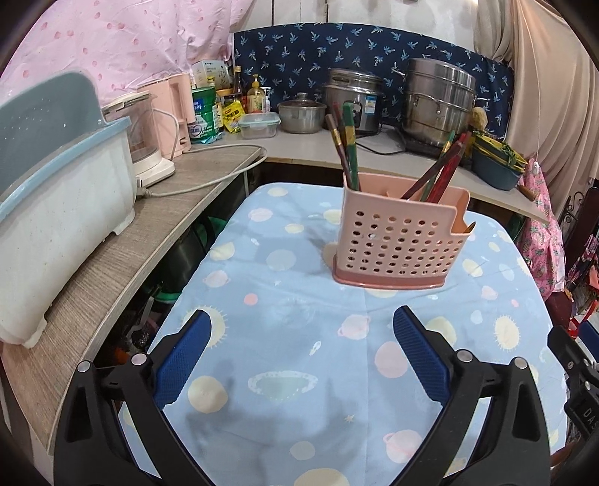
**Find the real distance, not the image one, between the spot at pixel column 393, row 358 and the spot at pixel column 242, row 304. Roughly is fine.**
0.21 m

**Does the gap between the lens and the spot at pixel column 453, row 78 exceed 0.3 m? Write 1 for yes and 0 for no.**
1

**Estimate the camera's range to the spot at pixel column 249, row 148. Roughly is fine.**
0.59 m

